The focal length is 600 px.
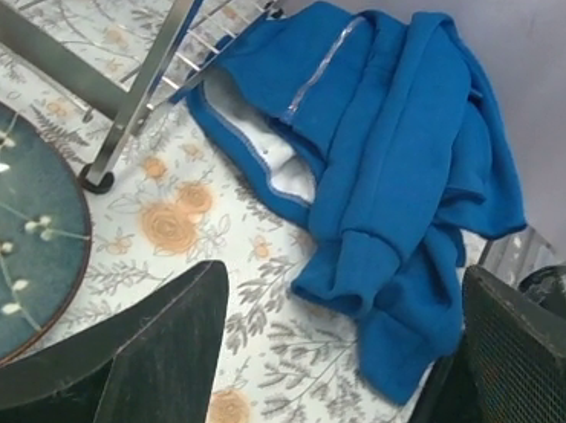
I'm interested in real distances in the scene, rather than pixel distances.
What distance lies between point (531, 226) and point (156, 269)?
53.5cm

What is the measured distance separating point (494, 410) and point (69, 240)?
0.312m

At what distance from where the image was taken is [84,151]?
17.84 inches

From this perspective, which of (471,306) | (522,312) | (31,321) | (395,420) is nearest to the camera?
(522,312)

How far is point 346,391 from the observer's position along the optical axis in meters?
0.447

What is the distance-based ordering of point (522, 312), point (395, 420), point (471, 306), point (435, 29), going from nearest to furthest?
point (522, 312) → point (471, 306) → point (395, 420) → point (435, 29)

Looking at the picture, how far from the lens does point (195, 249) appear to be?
451 mm

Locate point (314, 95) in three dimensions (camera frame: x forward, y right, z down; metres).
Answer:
(0.564, 0.030, -0.109)

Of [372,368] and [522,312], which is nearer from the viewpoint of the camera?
[522,312]

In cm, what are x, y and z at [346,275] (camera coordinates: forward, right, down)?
(44.2, 4.7, 4.7)

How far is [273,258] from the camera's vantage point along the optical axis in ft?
1.598

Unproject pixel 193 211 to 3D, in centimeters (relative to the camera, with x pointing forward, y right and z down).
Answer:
(47.2, -6.8, 0.0)

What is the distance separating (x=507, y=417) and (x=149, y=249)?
353 mm

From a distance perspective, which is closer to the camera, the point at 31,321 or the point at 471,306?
the point at 471,306

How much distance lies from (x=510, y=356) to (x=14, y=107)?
0.421 meters

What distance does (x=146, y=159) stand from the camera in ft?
1.572

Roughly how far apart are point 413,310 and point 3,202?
11.43 inches

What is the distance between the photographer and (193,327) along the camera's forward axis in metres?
0.123

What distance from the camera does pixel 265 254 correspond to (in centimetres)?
48.6

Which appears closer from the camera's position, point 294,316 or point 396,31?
point 294,316

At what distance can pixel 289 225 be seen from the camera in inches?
20.56

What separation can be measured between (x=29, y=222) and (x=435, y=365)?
13.24 inches

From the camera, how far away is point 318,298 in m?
0.473
